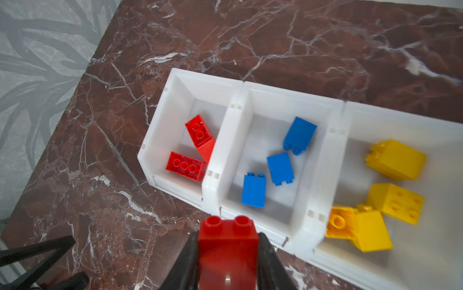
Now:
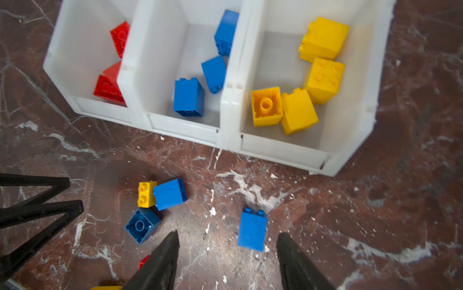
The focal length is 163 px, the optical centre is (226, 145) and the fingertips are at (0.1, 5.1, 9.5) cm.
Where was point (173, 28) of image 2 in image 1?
[246, 125]
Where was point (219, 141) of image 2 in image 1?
[287, 247]
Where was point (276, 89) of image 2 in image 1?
[350, 209]
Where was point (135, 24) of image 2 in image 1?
[222, 134]
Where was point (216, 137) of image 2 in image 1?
[284, 243]
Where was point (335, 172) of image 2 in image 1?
out of view
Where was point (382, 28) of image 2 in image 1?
out of view
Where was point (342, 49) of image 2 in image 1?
[419, 176]
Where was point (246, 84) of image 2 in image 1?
[328, 216]
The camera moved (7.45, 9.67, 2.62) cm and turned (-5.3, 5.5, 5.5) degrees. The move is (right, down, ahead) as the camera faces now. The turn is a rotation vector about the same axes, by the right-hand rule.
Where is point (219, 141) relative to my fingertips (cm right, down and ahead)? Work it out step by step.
Match in image 1: (287, 247)
Lens distortion: small, but non-square pixels can throw off triangulation
Estimated depth ≈ 19.4 cm
Right of the camera = (x − centre x) × depth ÷ focal length = (219 − 226) × 19.4 ÷ 163 = -0.8 cm
Down from the camera = (y − centre y) × depth ÷ focal length = (141 − 145) × 19.4 ÷ 163 = -0.5 cm
From the fingertips = (right, down, depth) − fingertips = (-0.8, -0.5, 19.4) − (0.1, 5.1, 9.5) = (-0.9, -5.6, 9.9) cm
Between the fingers? no
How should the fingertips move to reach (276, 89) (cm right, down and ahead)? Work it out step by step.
Match in image 1: (350, 209)
Lens distortion: small, but non-square pixels can throw off triangulation
Estimated depth ≈ 18.1 cm
Right of the camera ≈ 5.6 cm
Down from the camera ≈ -5.8 cm
From the fingertips = (right, down, depth) − fingertips = (5.6, -5.8, 18.1) − (0.1, 5.1, 9.5) = (5.5, -10.9, 8.6) cm
Between the fingers? no
